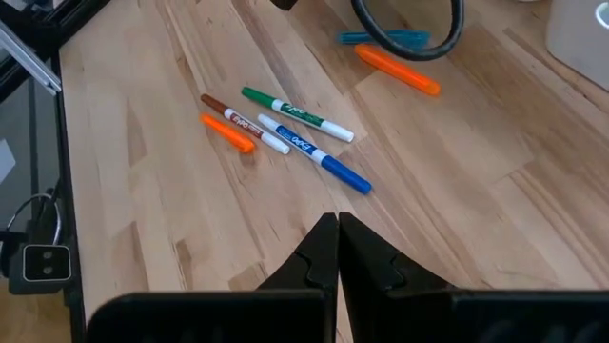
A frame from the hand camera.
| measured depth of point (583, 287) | 18 cm |
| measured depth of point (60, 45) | 55 cm |
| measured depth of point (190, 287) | 29 cm |
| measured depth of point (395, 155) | 25 cm |
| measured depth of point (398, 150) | 25 cm |
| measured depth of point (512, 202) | 21 cm |
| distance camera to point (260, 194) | 29 cm |
